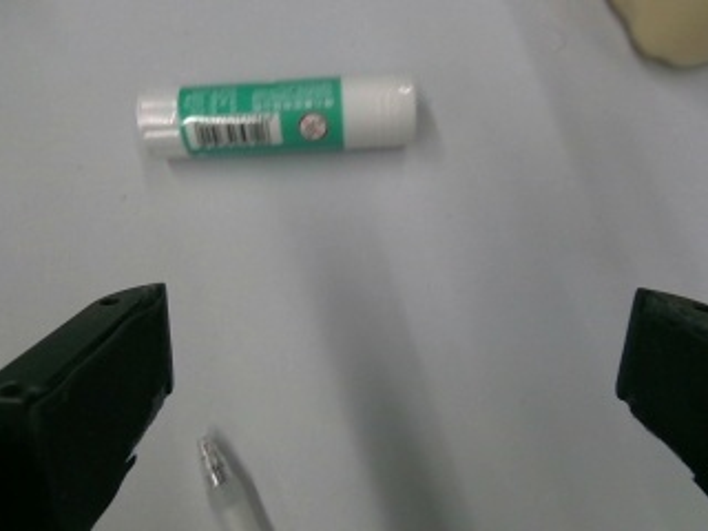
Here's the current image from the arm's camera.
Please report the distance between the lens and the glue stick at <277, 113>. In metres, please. About 0.16 metres.
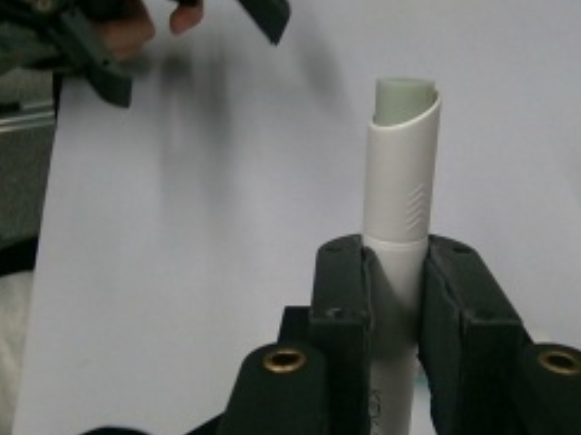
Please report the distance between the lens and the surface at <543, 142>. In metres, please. About 0.30 metres.
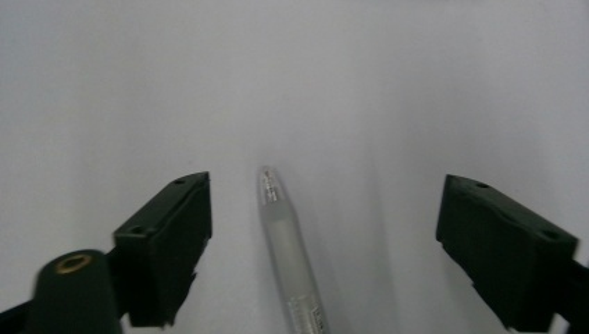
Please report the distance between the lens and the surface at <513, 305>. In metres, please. About 0.07 metres.
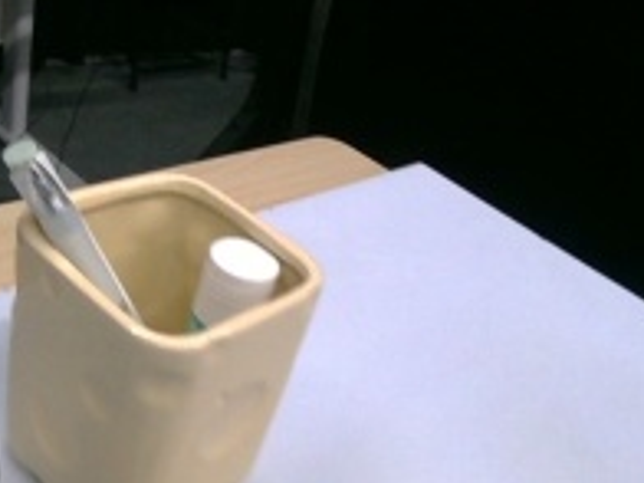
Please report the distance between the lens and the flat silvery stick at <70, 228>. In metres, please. About 0.21 metres.
